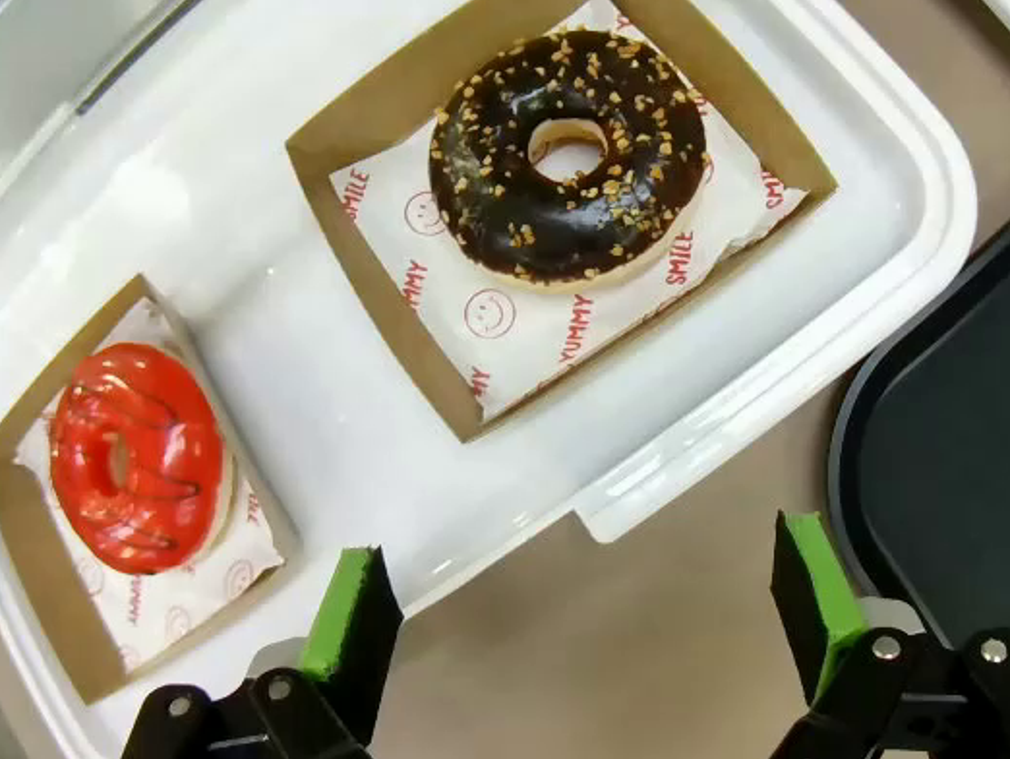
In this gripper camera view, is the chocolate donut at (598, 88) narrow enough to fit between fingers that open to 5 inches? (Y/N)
Y
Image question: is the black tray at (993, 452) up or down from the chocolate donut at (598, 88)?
down
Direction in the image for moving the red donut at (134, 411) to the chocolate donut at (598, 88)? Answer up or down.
up
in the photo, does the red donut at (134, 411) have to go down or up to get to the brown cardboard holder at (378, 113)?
up
